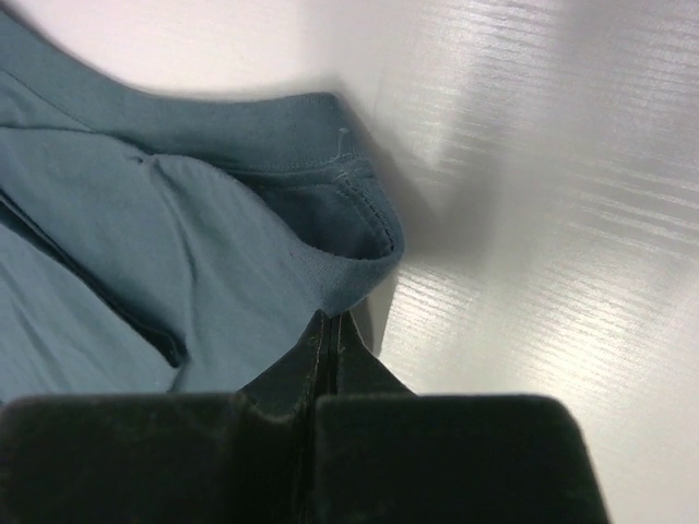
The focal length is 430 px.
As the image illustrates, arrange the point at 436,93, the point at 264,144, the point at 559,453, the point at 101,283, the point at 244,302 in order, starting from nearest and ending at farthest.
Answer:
1. the point at 559,453
2. the point at 436,93
3. the point at 264,144
4. the point at 244,302
5. the point at 101,283

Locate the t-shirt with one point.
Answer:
[164,252]

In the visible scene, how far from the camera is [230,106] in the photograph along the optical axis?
0.520ft

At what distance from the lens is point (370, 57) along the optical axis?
136mm

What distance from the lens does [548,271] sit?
0.468 ft

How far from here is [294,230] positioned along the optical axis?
0.169 metres

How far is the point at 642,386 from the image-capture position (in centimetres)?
14.7

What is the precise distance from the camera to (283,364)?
97mm

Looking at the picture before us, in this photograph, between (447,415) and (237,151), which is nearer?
(447,415)

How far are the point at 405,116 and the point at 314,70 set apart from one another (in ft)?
0.117

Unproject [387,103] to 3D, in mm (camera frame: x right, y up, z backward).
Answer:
(11, 53, -140)

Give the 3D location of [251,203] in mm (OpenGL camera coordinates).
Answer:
(-39, 24, -167)

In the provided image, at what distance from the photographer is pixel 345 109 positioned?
0.146 meters

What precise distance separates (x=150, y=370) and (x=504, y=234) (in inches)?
7.98

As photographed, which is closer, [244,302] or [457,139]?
[457,139]

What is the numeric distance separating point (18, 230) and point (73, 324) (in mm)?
61

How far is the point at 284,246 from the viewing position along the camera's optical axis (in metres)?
0.167

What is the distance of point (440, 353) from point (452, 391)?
0.019 m
